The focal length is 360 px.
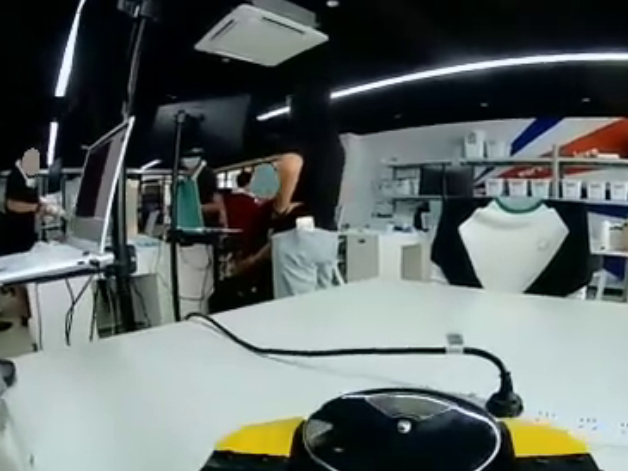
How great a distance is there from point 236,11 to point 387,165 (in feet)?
12.990

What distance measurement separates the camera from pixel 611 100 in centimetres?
343.8

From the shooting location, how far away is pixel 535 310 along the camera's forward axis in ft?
2.033

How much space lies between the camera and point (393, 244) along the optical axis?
3.456 metres

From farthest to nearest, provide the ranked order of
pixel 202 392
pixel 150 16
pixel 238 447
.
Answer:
pixel 150 16
pixel 202 392
pixel 238 447

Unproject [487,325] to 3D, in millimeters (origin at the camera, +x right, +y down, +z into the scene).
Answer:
(292, 155, 553)

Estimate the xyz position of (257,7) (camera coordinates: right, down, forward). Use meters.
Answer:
(-0.554, -1.790, 2.463)

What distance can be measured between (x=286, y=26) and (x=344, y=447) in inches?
126.68

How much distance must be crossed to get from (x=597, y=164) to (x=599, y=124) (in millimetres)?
612

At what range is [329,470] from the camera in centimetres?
7.5

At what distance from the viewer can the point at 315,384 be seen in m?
0.378

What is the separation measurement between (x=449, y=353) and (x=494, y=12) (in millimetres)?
3540

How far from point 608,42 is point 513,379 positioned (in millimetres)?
3981

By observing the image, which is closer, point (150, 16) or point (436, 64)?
point (150, 16)

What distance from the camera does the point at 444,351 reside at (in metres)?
0.320

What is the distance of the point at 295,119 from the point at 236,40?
197.0 centimetres

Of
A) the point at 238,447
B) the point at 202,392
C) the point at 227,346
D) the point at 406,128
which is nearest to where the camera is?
the point at 238,447

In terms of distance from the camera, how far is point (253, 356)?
468 millimetres

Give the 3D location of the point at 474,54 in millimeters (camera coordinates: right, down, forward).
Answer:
(1693, -2129, 3484)

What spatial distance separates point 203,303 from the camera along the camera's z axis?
2022mm

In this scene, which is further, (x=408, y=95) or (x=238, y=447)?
(x=408, y=95)

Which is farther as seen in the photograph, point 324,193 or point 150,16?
point 324,193

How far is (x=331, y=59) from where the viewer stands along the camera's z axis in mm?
3987
